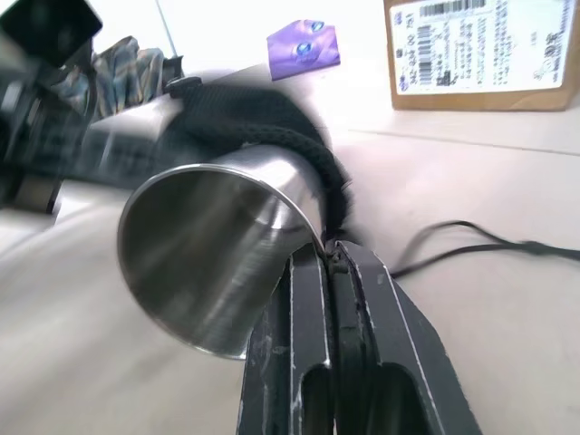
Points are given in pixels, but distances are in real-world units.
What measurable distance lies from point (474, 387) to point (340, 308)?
63 mm

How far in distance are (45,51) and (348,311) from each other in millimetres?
179

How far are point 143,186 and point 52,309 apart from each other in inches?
5.05

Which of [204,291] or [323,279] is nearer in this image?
[323,279]

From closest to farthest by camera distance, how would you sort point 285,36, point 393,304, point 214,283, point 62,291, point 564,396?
point 393,304 < point 564,396 < point 214,283 < point 62,291 < point 285,36

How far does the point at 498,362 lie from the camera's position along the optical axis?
105 millimetres

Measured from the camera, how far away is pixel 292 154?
0.122m

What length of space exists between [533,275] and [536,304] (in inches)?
0.58

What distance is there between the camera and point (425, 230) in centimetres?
16.4

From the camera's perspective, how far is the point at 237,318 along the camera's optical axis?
0.116 metres

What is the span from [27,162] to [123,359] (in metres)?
0.085

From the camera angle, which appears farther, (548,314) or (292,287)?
(548,314)

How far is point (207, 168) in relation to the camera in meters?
0.081

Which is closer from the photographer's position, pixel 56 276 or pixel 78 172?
pixel 78 172

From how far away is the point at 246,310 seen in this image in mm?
118

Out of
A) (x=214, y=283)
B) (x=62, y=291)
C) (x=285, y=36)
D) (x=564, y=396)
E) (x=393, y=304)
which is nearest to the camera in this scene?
(x=393, y=304)

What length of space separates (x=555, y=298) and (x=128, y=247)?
0.453 feet

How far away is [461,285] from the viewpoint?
13.3 cm

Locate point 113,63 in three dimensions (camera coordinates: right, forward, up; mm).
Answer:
(-489, 995, 435)

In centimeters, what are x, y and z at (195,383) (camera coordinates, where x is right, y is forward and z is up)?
(-3.0, 11.7, -5.5)

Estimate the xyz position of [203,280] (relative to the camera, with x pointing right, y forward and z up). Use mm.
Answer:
(-29, 124, -22)

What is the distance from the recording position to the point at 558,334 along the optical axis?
0.355 ft

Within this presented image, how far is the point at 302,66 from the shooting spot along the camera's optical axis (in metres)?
0.523
